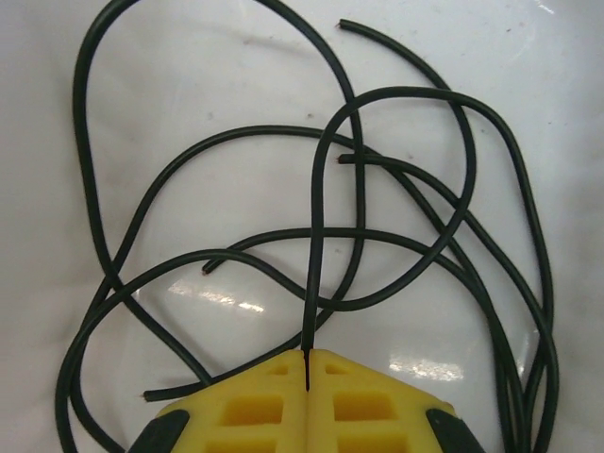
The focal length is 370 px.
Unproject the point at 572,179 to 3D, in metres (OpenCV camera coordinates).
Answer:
(0.087, -0.016, 0.118)

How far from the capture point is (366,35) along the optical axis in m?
0.125

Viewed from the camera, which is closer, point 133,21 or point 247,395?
point 247,395

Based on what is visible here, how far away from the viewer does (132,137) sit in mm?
118

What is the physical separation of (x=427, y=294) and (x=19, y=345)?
11.5 cm

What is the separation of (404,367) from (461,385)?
1.9 centimetres

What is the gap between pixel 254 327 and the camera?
119 mm

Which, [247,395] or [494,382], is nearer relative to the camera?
[247,395]

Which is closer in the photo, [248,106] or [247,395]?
[247,395]

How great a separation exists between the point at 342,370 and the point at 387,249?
5.1cm

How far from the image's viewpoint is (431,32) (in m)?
0.126

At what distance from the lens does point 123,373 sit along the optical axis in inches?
4.52

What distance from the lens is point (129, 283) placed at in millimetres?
114

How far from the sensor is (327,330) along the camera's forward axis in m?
0.119

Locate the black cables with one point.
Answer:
(313,264)

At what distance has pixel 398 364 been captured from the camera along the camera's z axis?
0.118 m

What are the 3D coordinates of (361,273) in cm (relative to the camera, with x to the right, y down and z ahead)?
(1.9, 1.4, 12.0)

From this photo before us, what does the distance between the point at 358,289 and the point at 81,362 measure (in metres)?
0.087
